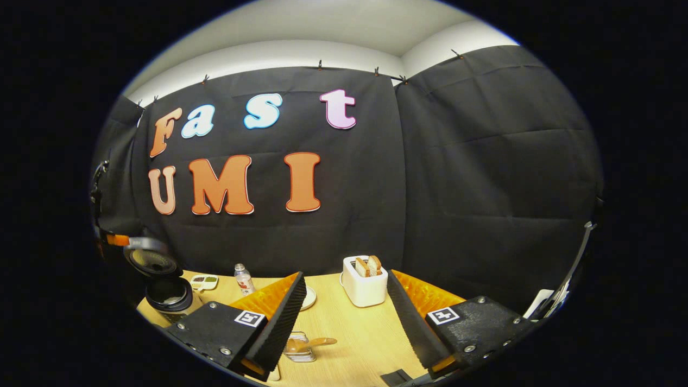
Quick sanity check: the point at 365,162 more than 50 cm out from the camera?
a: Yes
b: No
a
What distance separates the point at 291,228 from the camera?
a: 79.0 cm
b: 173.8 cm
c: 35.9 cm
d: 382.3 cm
a
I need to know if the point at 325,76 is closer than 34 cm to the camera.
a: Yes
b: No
b
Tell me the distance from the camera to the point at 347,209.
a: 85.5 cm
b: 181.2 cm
a
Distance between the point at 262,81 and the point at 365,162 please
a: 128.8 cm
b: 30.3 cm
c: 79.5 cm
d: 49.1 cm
c
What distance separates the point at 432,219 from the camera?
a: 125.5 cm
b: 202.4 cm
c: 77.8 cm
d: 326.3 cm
c
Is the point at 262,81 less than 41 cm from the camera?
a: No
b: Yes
a
